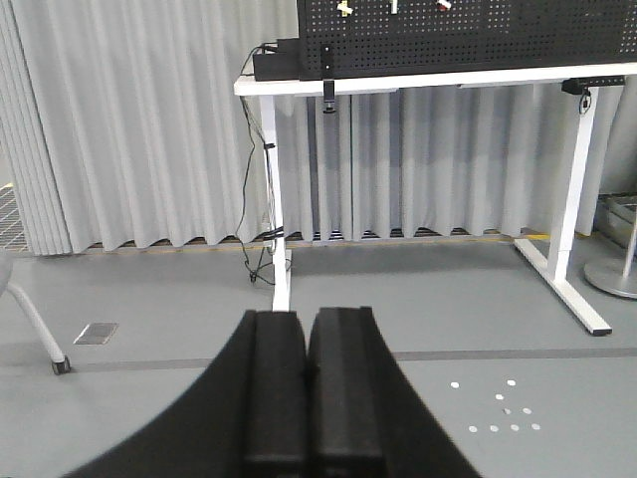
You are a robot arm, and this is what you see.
Check whether the distance from the camera to point (171, 300) is below 0.98 metres.
a) No
b) Yes
a
Estimate how far from the lens point (631, 151) is.
a) 2.3 metres
b) 1.2 metres
c) 4.5 metres
d) 0.6 metres
a
need distance point (362, 169) to point (545, 459)
a) 1.3 metres
b) 0.6 metres
a
Is it point (545, 459) or point (362, 169) that's closer to the camera?
a) point (362, 169)
b) point (545, 459)
b
camera to point (337, 18) distance pls
a) 1.3 metres
b) 2.1 metres
c) 0.5 metres
d) 0.8 metres
a
How far away does point (160, 35) sit from the point where this was shot?
a) 2.0 metres
b) 1.4 metres
c) 2.8 metres
a
